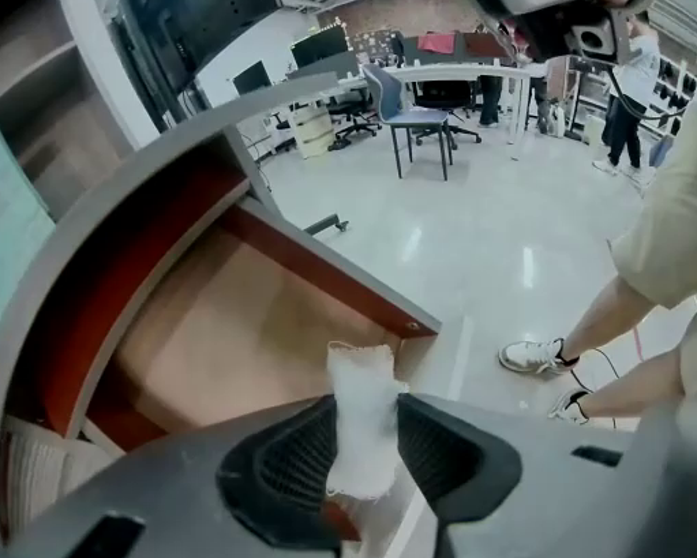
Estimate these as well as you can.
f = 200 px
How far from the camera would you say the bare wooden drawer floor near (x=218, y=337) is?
Approx. 15.6 centimeters.
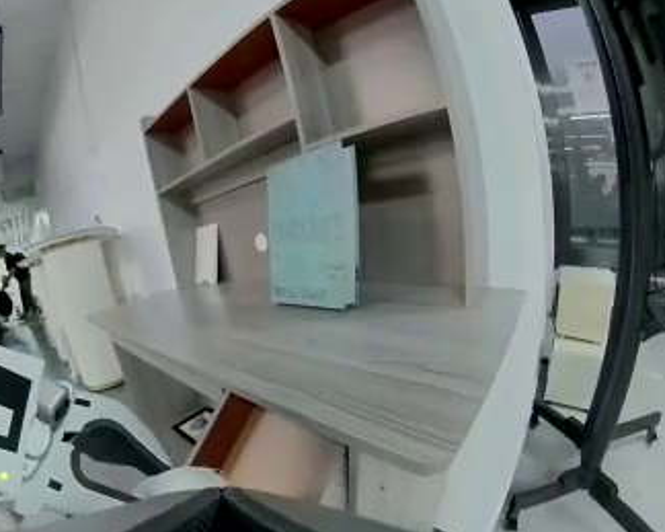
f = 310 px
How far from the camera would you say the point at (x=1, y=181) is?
Approx. 266.8 centimeters.
